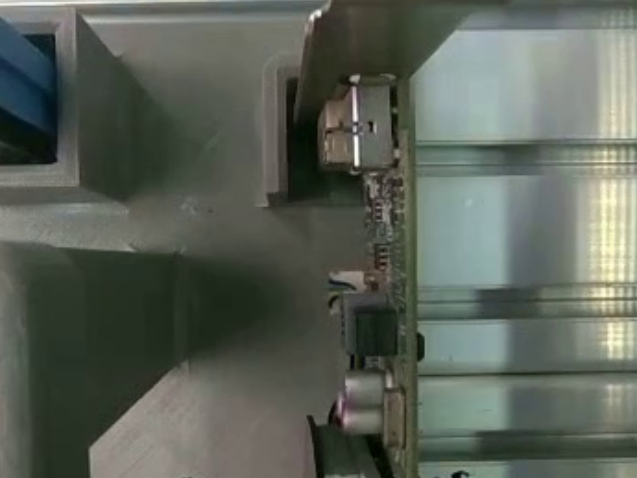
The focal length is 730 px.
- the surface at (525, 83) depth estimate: 20.4cm.
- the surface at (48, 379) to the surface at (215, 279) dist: 13.5cm.
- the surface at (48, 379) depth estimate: 6.0cm.
